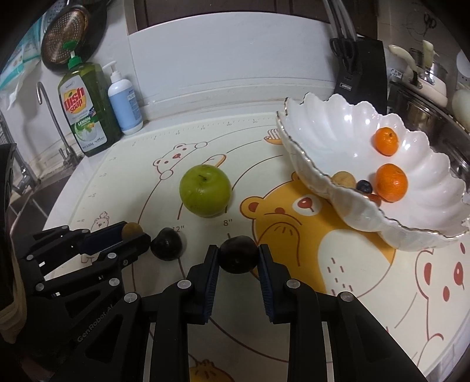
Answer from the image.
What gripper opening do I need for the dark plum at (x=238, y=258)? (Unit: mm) About 26 mm across.
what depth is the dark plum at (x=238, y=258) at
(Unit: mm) 108 mm or so.
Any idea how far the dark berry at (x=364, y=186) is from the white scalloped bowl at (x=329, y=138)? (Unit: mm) My estimate is 118 mm.
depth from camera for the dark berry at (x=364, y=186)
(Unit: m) Close to 0.161 m.
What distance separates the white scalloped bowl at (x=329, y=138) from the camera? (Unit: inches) That's 9.7 in.
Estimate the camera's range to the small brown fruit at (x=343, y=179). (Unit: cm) It's about 15.8 cm away.
